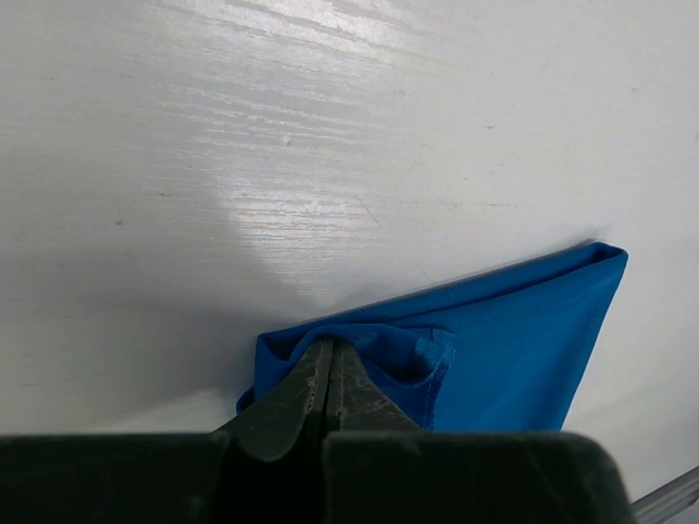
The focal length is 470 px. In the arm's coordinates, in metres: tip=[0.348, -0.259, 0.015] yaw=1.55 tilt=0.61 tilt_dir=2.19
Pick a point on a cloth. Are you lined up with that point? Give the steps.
Cloth: at (484, 353)
Spot straight below the gripper: (325, 339)
Error right in the image ≈ 0.073 m
Error up in the image ≈ -0.032 m
Image right, in the arm's axes = (cos(yaw), sin(yaw)) = (cos(1.55), sin(1.55)) = (0.021, 1.000)
Image up, in the arm's axes = (-sin(yaw), cos(yaw)) = (-1.000, 0.021)
Move = error right · image right + error up · image up = 0.073 · (0.021, 1.000) + (-0.032) · (-1.000, 0.021) = (0.034, 0.072) m
Target = tip + move = (0.348, -0.259) + (0.034, 0.072) = (0.382, -0.187) m
Distance to move = √(0.034² + 0.072²) = 0.080 m
Lined up (within 0.02 m)? 0.080 ≥ 0.02, so no
